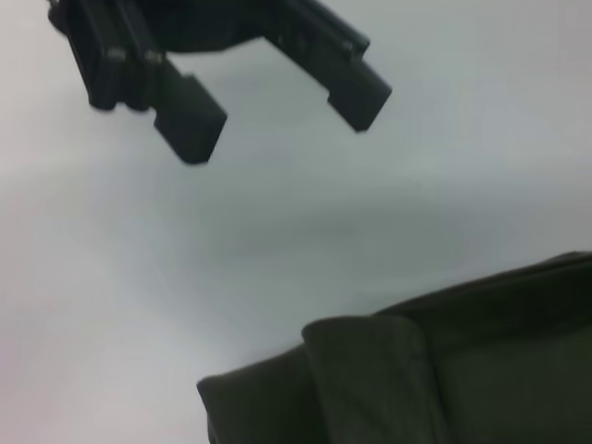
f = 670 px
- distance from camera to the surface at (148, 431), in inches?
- about 10.9 in
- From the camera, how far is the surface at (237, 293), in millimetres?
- about 320 mm
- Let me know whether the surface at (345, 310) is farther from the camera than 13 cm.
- yes
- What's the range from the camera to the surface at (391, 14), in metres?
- about 0.481 m
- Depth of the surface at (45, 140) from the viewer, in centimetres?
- about 41.2 cm
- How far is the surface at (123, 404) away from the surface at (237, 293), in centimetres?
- about 7.0 cm
